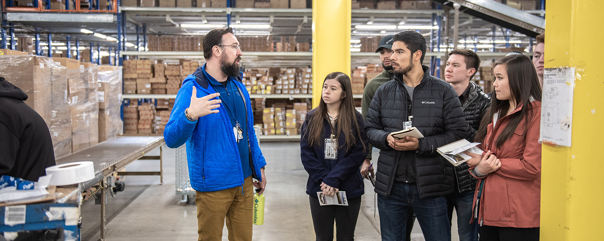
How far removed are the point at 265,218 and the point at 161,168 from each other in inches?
82.9

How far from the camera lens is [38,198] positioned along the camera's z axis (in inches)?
46.4

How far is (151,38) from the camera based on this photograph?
9250 millimetres

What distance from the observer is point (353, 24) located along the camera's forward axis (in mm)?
12688

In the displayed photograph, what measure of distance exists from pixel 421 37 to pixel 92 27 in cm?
1333

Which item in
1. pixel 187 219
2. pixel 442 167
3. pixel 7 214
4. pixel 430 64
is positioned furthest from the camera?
pixel 430 64

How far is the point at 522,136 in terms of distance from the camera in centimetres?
179

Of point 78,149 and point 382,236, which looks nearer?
point 382,236

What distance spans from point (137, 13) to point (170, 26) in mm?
3960

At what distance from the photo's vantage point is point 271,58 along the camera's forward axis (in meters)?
10.6

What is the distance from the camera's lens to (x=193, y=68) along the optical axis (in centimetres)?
904

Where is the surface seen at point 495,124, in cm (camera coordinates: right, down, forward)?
(98, 2, 195)

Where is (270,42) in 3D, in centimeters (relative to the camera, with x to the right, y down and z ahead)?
(-78, -193, 951)

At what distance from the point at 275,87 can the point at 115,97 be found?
4415mm

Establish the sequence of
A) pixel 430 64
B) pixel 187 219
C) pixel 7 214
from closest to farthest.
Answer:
pixel 7 214, pixel 187 219, pixel 430 64

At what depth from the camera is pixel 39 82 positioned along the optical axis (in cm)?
329

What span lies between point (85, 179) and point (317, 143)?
1423 millimetres

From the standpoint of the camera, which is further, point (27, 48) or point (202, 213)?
point (27, 48)

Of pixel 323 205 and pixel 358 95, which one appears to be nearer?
pixel 323 205

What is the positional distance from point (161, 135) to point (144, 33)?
16.2 feet

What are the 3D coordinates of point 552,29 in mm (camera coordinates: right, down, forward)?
(971, -351, 1487)

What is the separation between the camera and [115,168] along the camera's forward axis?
11.4 feet

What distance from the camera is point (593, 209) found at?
136 centimetres
